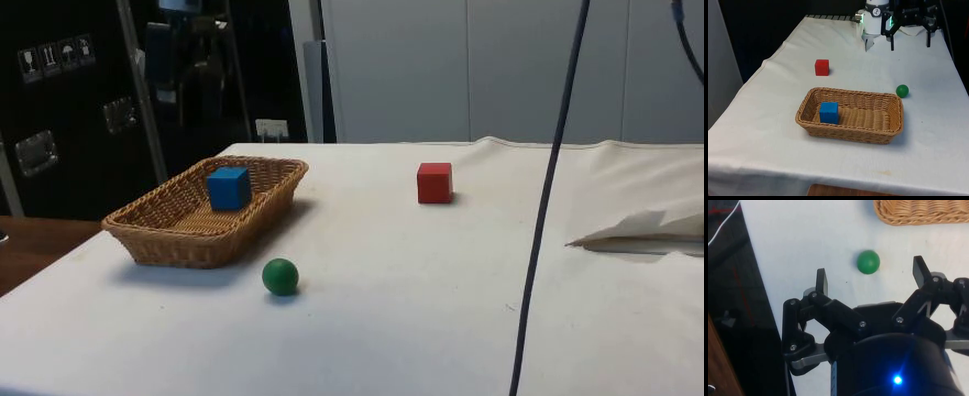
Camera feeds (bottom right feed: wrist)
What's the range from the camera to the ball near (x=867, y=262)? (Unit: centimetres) 43.6
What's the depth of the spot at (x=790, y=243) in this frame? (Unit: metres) 0.475
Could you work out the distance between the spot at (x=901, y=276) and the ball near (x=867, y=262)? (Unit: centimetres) 8.7
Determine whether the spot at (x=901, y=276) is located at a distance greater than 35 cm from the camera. yes
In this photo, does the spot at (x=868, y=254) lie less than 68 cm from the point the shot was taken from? yes
